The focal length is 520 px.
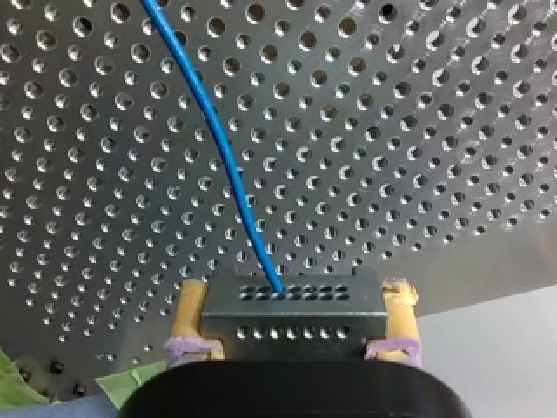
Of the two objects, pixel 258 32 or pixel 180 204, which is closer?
pixel 258 32

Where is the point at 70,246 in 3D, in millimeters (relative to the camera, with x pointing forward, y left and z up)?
(334, 131, -24)

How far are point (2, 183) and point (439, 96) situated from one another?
0.815 ft

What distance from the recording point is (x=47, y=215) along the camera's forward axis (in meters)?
0.318

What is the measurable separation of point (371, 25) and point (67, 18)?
145 mm

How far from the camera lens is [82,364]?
1.300ft

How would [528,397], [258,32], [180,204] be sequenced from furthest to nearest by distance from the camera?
[528,397], [180,204], [258,32]

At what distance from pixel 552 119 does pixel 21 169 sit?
29.8 centimetres

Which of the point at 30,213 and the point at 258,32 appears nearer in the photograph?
the point at 258,32

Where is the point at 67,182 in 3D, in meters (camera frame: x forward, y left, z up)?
(0.305, 0.121, 0.015)

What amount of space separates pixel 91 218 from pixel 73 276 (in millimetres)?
50

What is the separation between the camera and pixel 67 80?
27.3 cm

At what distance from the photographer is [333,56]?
268 mm

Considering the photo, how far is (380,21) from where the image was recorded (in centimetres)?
25.7

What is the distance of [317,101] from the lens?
0.915 ft

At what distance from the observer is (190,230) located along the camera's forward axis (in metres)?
0.327

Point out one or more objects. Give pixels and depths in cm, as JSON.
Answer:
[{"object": "table", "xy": [483, 131], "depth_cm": 29.7}]

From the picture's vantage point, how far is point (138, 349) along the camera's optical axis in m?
0.388
